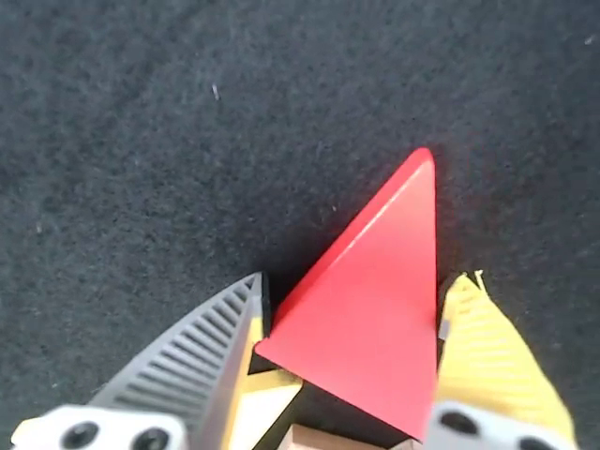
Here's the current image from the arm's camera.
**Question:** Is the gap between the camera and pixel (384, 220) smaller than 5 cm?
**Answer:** No.

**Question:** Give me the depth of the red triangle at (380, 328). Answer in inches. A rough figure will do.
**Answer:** 5 in.

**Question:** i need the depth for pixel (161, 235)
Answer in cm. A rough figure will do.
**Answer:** 13 cm.

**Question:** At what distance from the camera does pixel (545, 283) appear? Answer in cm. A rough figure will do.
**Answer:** 12 cm.

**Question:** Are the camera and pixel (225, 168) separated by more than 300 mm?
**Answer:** No.

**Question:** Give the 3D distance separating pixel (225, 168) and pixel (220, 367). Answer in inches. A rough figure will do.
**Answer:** 2 in.

